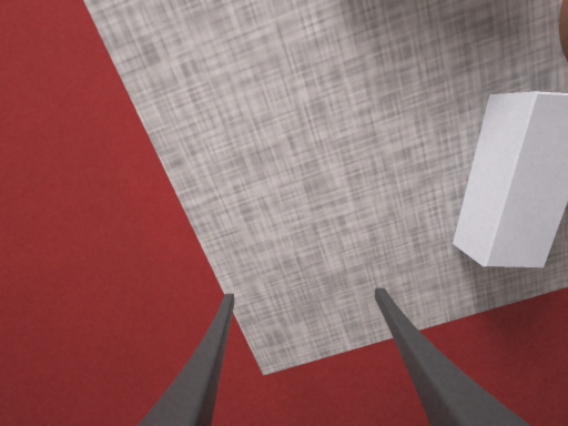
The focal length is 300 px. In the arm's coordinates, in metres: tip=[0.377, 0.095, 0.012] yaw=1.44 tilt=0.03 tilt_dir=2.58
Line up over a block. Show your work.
Block: pixel (516, 181)
Where the gripper would land: (298, 259)
Offset right in the picture: about 0.107 m
Offset up in the picture: about 0.055 m
Picture right, in the arm's axes = (cos(yaw), sin(yaw)) = (cos(1.44), sin(1.44)) = (0.130, 0.991)
Picture up, in the arm's axes = (-sin(yaw), cos(yaw)) = (-0.991, 0.130)
Move = offset right * picture right + offset up * picture up = 0.107 * (0.130, 0.991) + 0.055 * (-0.991, 0.130) = (-0.041, 0.113) m
Target = tip + move = (0.377, 0.095) + (-0.041, 0.113) = (0.336, 0.208) m
Distance to move = sqrt((-0.041)^2 + 0.113^2) = 0.120 m
Already lined up (within 0.02 m)? 0.120 >= 0.02, so no
